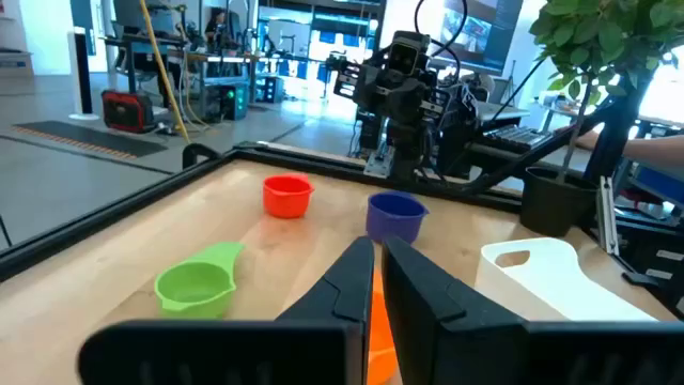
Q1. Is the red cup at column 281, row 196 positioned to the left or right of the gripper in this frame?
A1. Relative to the end effector, the red cup at column 281, row 196 falls on the left.

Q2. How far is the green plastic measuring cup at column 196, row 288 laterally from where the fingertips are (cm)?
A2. Lining my fingers up with the green plastic measuring cup at column 196, row 288 takes a sideways move of 16 centimetres to the left.

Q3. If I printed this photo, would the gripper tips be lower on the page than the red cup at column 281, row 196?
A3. Yes.

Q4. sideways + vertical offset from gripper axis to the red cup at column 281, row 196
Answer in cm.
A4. The in-plane displacement from the gripper axis to the red cup at column 281, row 196 amounts to 10 centimetres to the left and 12 centimetres down.

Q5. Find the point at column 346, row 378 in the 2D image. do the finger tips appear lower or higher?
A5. In the 2D image, the finger tips appear higher than the point at column 346, row 378.

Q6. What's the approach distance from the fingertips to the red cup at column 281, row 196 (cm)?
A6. The forward distance from the fingertips along the gripper's pointing direction to the red cup at column 281, row 196 is 38 centimetres.

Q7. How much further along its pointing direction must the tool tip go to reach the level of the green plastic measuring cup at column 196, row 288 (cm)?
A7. Depth-wise, along the approach, the green plastic measuring cup at column 196, row 288 lies in front of the fingers by 19 centimetres.

